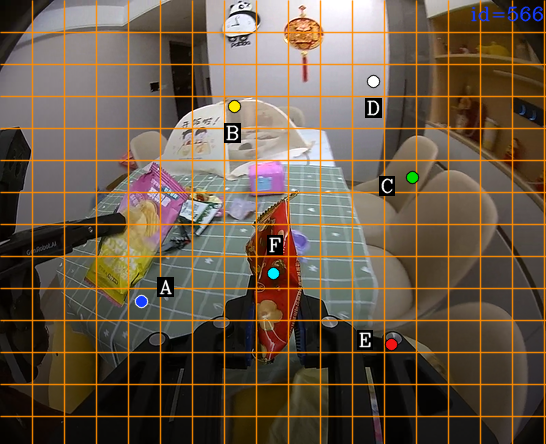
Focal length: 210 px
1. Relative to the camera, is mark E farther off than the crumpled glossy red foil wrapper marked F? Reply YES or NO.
NO.
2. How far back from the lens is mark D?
Approximately 58.2 inches.
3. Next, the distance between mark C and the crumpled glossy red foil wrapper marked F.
Approximately 41.5 inches.
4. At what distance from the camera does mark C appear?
Approximately 33.5 inches.
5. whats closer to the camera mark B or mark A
Mark A.
